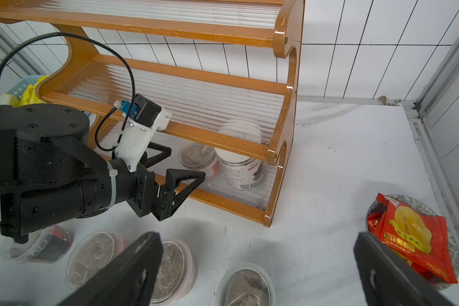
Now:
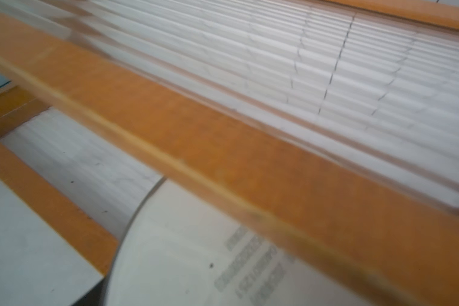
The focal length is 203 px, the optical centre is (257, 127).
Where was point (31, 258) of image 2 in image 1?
hidden
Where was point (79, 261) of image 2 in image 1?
hidden
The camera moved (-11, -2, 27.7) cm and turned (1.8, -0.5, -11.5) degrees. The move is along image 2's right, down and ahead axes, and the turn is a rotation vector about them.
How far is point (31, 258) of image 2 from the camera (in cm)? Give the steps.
In image 1: hidden, so can't triangulate
Estimated depth ≈ 16.6 cm
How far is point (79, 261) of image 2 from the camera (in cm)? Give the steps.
In image 1: hidden, so can't triangulate
Estimated depth ≈ 16.6 cm
